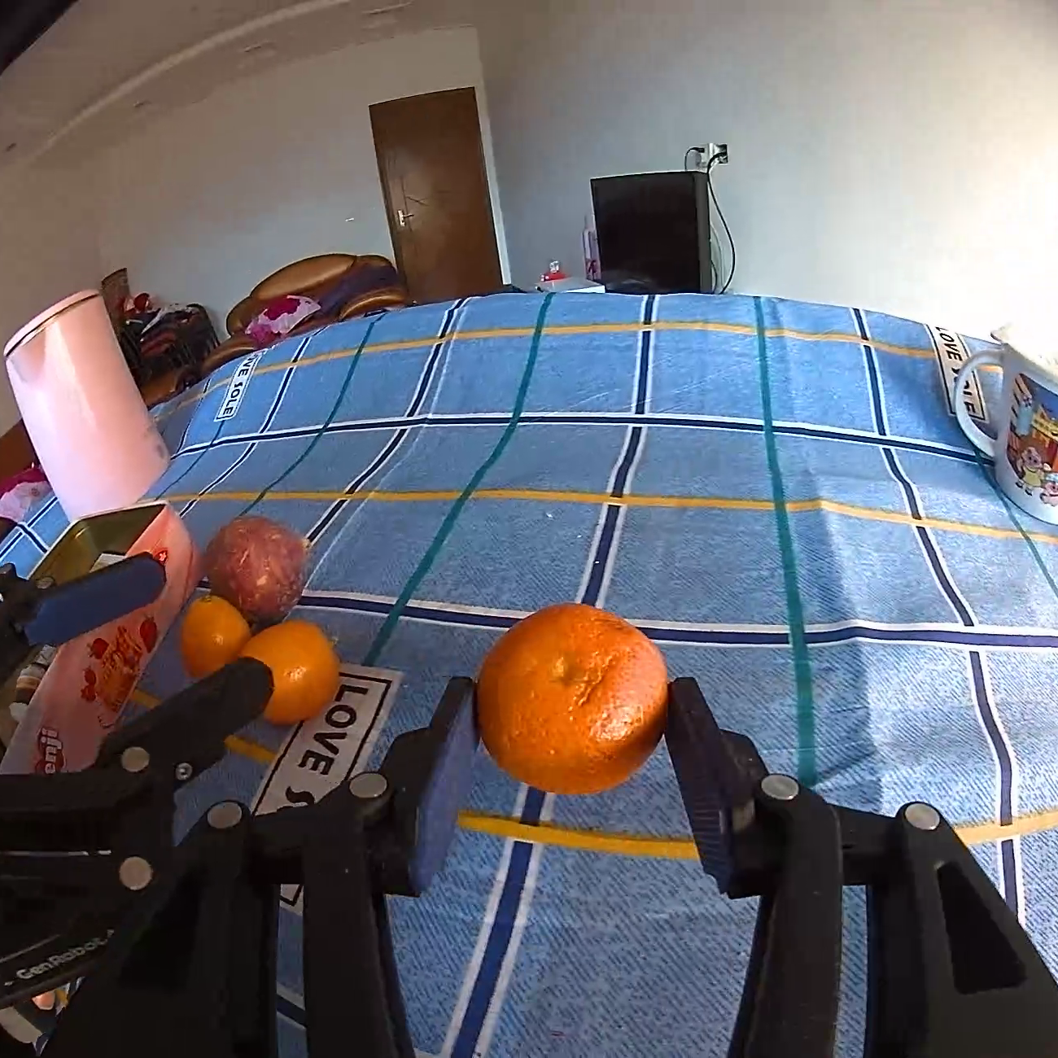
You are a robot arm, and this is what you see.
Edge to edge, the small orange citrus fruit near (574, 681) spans 0.042 m.
